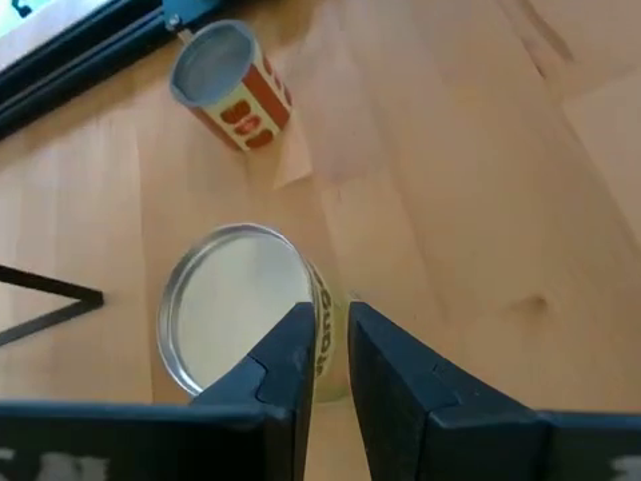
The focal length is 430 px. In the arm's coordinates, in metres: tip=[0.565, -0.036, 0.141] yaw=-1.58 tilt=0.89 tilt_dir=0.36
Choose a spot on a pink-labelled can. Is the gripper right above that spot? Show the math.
Pink-labelled can: pixel (226, 84)
Where the gripper would land: (415, 389)
Error right in the picture: about -0.082 m
Error up in the picture: about 0.178 m
Picture right, in the arm's axes = (cos(yaw), sin(yaw)) = (cos(-1.58), sin(-1.58)) = (-0.009, -1.000)
Picture up, in the arm's axes = (-sin(yaw), cos(yaw)) = (1.000, -0.009)
Move = error right * picture right + error up * picture up = -0.082 * (-0.009, -1.000) + 0.178 * (1.000, -0.009) = (0.179, 0.080) m
Goal = tip + move = (0.565, -0.036) + (0.179, 0.080) = (0.744, 0.044) m
Length of the move = sqrt(0.179^2 + 0.080^2) = 0.196 m
Lined up (within 0.02 m)? 0.196 >= 0.02, so no
